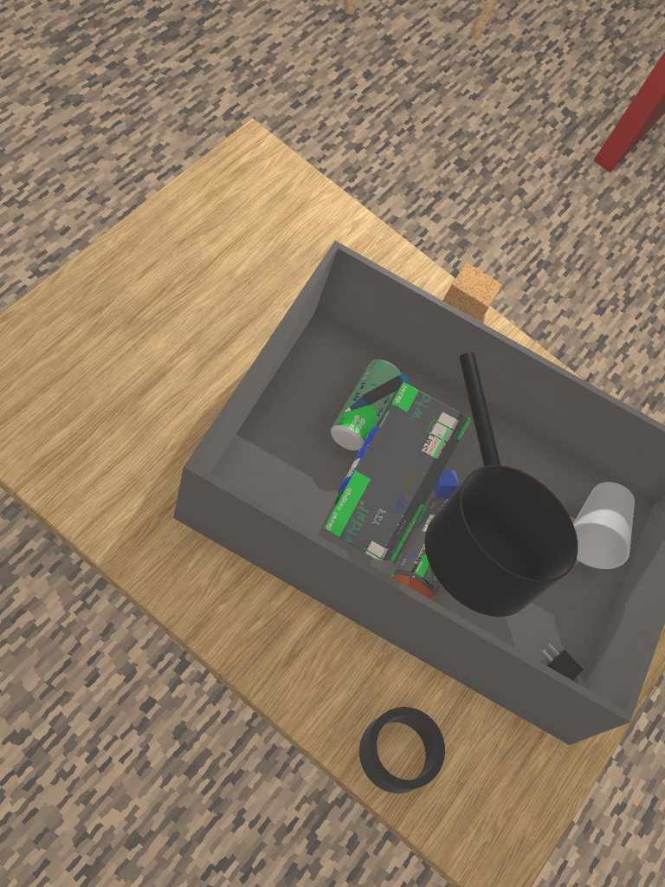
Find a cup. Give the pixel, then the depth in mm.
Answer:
(610, 514), 1368 mm

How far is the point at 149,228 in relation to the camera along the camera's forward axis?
1528 millimetres

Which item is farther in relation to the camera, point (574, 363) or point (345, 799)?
point (574, 363)

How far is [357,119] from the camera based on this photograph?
272.4 centimetres

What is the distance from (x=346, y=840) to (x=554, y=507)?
95.8cm

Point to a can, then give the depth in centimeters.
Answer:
(365,417), 140.5 centimeters

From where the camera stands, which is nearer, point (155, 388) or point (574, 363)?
point (155, 388)

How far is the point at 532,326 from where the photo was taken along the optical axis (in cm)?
255.4

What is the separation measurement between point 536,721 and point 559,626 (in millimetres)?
142

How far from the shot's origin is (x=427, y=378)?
151.6cm

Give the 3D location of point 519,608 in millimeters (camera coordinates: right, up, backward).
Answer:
(236, -207, -1272)

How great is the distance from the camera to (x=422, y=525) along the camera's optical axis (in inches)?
53.32

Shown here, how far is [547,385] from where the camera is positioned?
1398mm

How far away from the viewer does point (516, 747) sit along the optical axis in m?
1.308

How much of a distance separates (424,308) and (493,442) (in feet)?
0.707

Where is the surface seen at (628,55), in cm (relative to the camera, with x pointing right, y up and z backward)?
(89.6, 117.5, -306.5)

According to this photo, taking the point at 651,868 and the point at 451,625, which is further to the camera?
the point at 651,868

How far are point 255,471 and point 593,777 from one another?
0.600 meters

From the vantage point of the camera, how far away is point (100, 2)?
270.6cm
